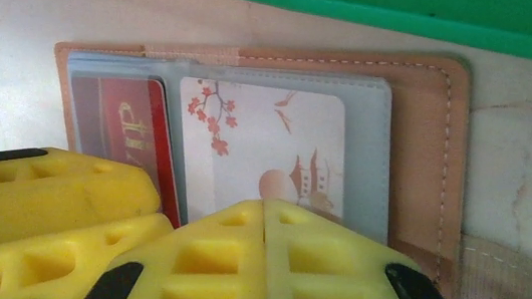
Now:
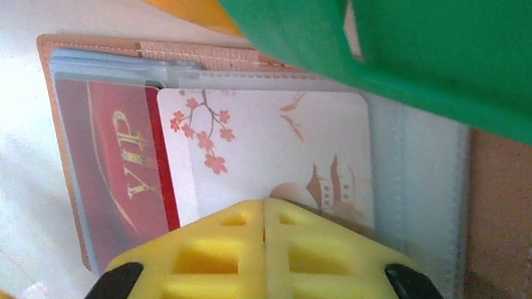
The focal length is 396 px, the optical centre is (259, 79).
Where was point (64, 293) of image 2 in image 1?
hidden
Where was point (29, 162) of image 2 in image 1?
hidden
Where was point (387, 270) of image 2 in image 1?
on the gripper
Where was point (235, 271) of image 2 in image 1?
moved
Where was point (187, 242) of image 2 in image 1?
on the gripper
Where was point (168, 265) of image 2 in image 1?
on the gripper
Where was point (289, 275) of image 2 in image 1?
on the gripper
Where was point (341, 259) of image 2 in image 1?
on the gripper
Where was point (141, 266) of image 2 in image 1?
on the gripper
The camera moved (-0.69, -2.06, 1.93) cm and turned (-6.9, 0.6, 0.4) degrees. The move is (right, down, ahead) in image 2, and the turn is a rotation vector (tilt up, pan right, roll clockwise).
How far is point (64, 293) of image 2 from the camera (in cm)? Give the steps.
Same point in image 1: hidden, so can't triangulate
Depth by eye: about 21.2 cm
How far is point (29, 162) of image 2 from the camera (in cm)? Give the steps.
Same point in image 1: hidden, so can't triangulate
Depth by eye: about 19.5 cm
